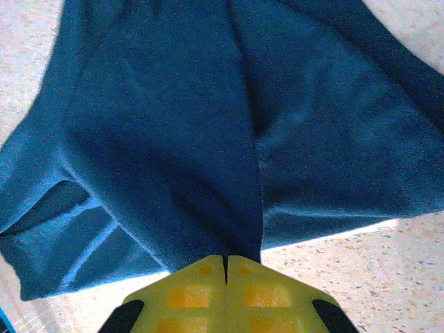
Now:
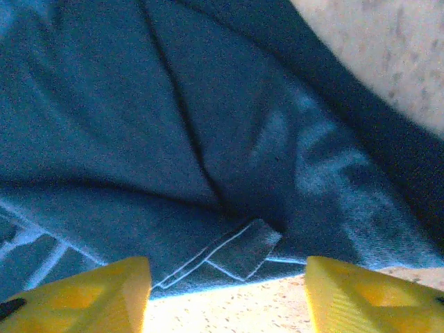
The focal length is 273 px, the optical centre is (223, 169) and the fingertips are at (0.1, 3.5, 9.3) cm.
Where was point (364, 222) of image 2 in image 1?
[413, 168]
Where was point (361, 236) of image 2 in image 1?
[409, 182]
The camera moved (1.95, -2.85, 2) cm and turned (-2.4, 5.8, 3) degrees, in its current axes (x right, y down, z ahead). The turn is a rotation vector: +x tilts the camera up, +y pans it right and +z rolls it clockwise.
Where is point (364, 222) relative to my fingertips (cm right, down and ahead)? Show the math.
In image 1: (413, 168)
Lens distortion: small
With the camera's turn undone = (413, 168) rotated by (2.4, -5.8, -3) degrees = (374, 148)
Parallax in y = 148 - 222 = -74 px
Pixels from centre = 148 - 169 = -21 px
Depth = (focal length × move down - pixels from centre × move ahead) / parallax = (273 × (-2.85) - (-21) × 2) / (-74) = (-778.05 - (-42)) / (-74) = -736.05 / (-74) = 9.9 cm
Right of the camera = (x - centre x) × depth / focal length = (364 - 223) × 9.9 / 273 = 5.1 cm
Down from the camera = (y - centre y) × depth / focal length = (222 - 169) × 9.9 / 273 = 1.9 cm
Offset = (right, down, depth) - fingertips = (5.1, 1.9, 9.9) - (0.1, 3.5, 9.3) = (5.0, -1.6, 0.6) cm
Between the fingers? no
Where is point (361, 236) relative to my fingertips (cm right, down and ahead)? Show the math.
In image 1: (409, 182)
Lens distortion: small
With the camera's turn undone = (409, 182) rotated by (2.4, -5.8, -3) degrees = (371, 162)
Parallax in y = 162 - 236 = -74 px
Pixels from centre = 162 - 169 = -7 px
Depth = (focal length × move down - pixels from centre × move ahead) / parallax = (273 × (-2.85) - (-7) × 2) / (-74) = (-778.05 - (-14)) / (-74) = -764.05 / (-74) = 10.3 cm
Right of the camera = (x - centre x) × depth / focal length = (361 - 223) × 10.3 / 273 = 5.2 cm
Down from the camera = (y - centre y) × depth / focal length = (236 - 169) × 10.3 / 273 = 2.5 cm
Offset = (right, down, depth) - fingertips = (5.2, 2.5, 10.3) - (0.1, 3.5, 9.3) = (5.1, -1.0, 1.0) cm
Between the fingers? no
